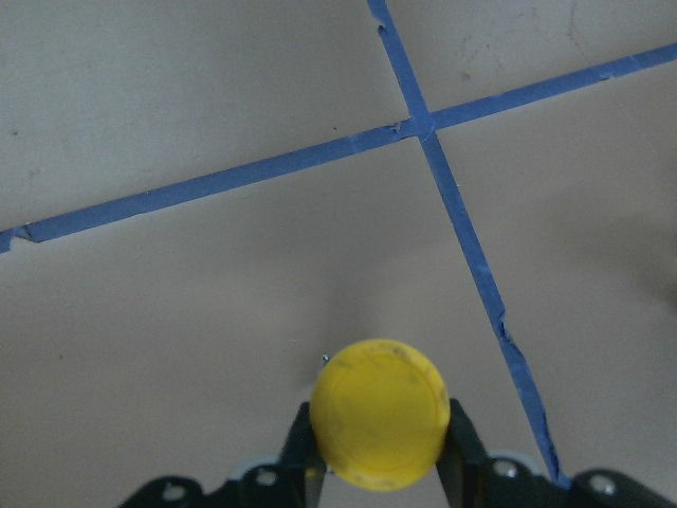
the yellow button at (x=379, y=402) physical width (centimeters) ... 3.9
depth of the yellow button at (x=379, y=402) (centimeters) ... 13.6
